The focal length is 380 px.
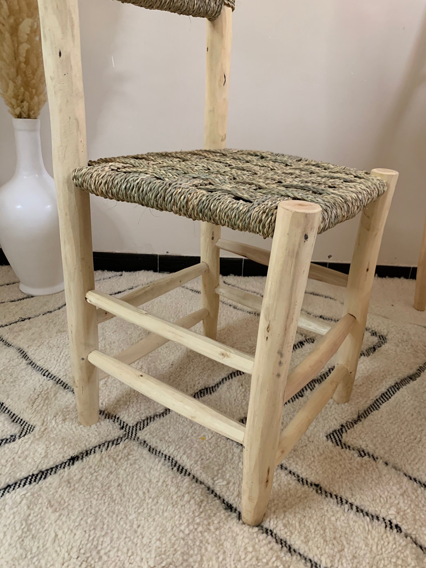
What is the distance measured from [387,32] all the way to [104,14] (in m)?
0.73

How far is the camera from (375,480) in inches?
22.8

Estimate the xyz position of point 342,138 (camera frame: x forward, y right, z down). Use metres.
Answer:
(1.10, 0.37, -0.42)

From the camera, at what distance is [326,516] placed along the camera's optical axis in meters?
0.52

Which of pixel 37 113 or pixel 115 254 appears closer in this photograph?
pixel 37 113

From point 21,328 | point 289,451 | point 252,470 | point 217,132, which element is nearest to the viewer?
point 252,470

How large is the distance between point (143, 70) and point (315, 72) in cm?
46

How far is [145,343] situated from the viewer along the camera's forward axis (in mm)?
684

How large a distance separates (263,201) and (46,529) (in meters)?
0.49

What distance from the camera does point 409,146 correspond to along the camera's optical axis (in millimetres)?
1109

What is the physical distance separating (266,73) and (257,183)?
706 millimetres

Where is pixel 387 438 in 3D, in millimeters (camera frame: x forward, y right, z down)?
(656, 300, 266)

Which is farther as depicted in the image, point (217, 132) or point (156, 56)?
point (156, 56)

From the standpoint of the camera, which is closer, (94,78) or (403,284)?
(94,78)

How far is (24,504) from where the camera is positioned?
0.51m

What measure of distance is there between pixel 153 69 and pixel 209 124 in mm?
426

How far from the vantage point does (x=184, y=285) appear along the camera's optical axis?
3.83ft

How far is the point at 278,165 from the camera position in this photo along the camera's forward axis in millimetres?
620

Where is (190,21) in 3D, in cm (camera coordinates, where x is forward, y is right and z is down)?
(98, -6, -67)

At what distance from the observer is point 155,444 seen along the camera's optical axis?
0.62 meters

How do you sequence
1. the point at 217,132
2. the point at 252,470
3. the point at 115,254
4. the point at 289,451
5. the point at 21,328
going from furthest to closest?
the point at 115,254, the point at 21,328, the point at 217,132, the point at 289,451, the point at 252,470

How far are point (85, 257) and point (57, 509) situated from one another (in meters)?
0.35

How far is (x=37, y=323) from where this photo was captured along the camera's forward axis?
93 cm
